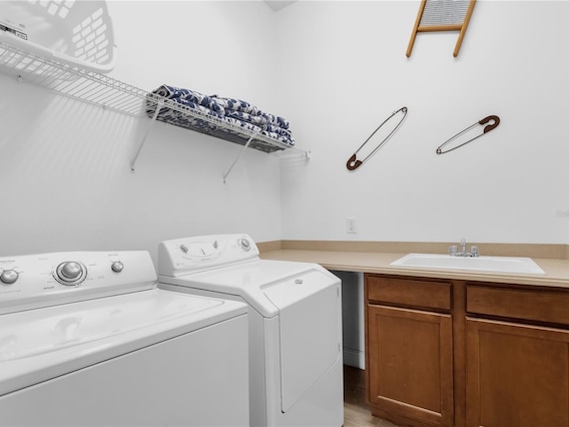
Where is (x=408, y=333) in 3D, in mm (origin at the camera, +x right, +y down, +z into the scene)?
(623, 605, 1705)

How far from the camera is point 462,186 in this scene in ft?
7.06

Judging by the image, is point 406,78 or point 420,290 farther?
point 406,78

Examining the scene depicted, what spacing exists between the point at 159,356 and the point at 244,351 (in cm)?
32

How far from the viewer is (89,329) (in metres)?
0.83

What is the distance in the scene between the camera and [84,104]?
143 centimetres

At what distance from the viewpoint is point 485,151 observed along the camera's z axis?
2089 millimetres

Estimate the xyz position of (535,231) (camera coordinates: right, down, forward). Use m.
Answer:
(1.43, 0.10, 1.96)

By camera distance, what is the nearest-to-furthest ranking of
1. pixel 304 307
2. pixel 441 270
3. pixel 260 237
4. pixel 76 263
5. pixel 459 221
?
pixel 76 263 → pixel 304 307 → pixel 441 270 → pixel 459 221 → pixel 260 237

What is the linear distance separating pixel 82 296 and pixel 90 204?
49 cm

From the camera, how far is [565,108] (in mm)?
1910

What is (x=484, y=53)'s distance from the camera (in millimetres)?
2086

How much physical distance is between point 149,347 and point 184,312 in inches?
7.5

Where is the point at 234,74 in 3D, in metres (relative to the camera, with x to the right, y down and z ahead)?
(-0.36, -0.99, 2.36)

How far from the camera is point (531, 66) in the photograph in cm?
198

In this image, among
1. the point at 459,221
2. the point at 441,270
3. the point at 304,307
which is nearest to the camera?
the point at 304,307

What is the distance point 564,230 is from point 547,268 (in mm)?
427

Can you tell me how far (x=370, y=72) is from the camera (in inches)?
96.9

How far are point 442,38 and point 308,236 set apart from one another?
1637mm

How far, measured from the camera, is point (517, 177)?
79.1 inches

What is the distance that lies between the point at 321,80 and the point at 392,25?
61 centimetres

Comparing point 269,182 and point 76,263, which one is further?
point 269,182

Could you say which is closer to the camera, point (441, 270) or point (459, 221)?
point (441, 270)
